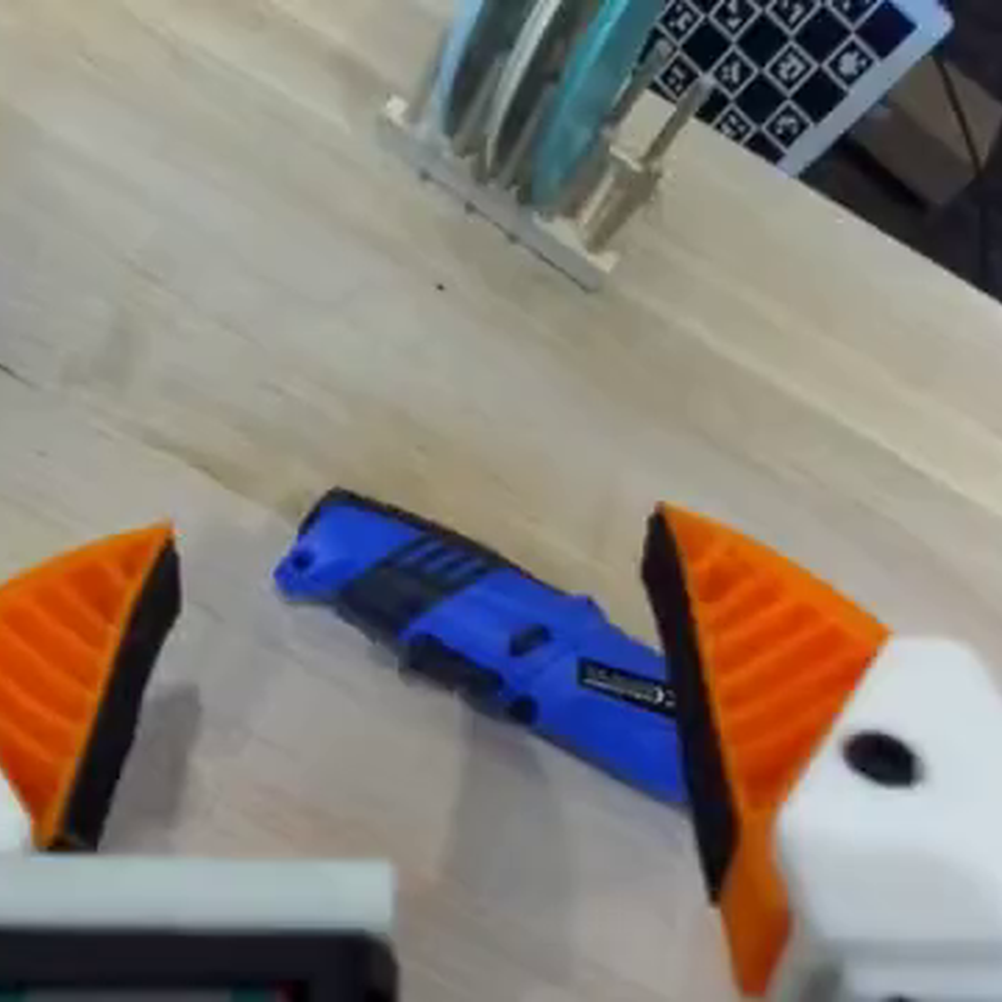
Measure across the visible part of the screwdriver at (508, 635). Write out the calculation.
True span: about 4.9 cm
Edges: (473, 703), (538, 579)
Span in pixels = sqrt((538 - 473)^2 + (703 - 579)^2) = 140 px
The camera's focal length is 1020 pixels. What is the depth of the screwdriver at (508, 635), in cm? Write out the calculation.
Distance from the camera = focal length * true span / span in pixels = 1020 * 4.9 / 140 = 35.7 cm
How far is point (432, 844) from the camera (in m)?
0.358
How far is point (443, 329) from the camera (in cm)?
44.0
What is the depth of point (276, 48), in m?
0.472
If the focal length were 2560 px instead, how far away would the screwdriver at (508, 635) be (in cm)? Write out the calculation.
Distance from the camera = focal length * true span / span in pixels = 2560 * 4.9 / 140 = 89.6 cm
